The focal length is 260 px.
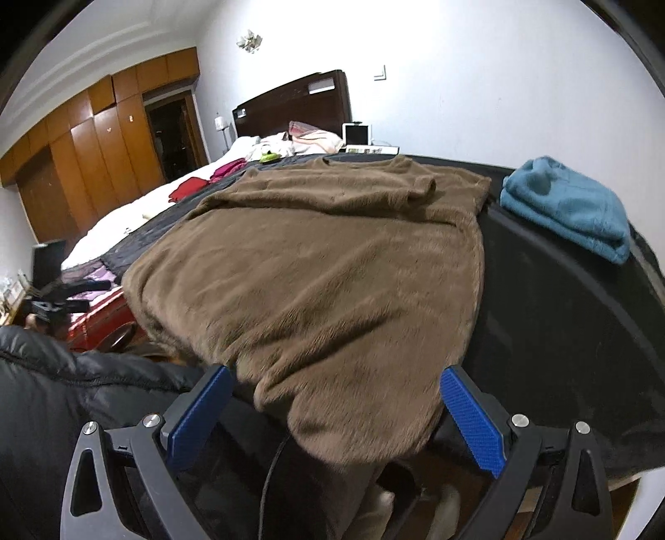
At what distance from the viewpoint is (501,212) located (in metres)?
0.310

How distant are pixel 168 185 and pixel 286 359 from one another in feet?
7.493

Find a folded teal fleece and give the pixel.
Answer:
[570,208]

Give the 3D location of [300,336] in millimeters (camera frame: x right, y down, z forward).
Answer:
(-25, 29, 174)

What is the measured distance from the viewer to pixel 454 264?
217mm

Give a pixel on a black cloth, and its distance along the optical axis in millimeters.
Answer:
(553,316), 163 millimeters

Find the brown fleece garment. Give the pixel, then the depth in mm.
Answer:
(328, 266), 234 mm

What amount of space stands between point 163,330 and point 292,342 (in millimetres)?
200

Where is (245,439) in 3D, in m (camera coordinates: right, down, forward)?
(-0.074, 0.117, 0.175)

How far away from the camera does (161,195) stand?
150.1cm

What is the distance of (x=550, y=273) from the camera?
20.2cm

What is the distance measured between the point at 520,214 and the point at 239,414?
1.430 feet

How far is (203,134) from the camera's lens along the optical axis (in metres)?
3.148

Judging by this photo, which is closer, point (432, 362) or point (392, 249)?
point (432, 362)

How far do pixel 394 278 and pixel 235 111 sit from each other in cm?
294.6

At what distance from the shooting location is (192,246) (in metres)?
0.321

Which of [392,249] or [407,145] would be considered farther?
[407,145]

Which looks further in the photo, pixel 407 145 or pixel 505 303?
pixel 407 145

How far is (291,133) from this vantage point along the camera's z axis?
5.144ft

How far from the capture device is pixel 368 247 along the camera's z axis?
0.252m
